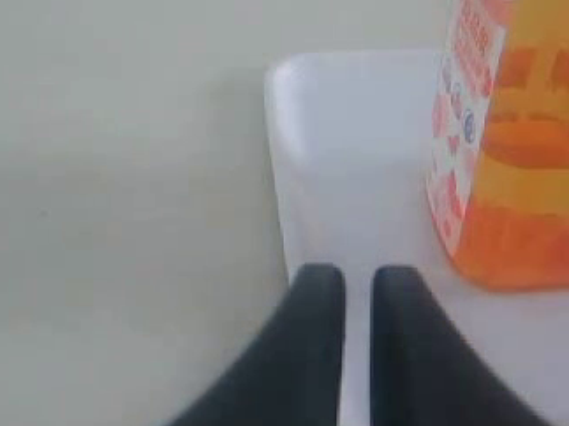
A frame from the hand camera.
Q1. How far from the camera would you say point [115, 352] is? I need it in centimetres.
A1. Somewhere near 34.4 cm.

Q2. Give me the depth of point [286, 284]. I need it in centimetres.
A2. About 36.9 cm from the camera.

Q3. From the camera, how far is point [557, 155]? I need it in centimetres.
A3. Point [557, 155] sits about 31.9 cm away.

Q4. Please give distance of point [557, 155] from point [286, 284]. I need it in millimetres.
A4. Roughly 124 mm.

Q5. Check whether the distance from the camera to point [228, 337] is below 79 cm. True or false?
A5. true

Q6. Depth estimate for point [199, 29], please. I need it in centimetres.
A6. I'd estimate 53.3 cm.

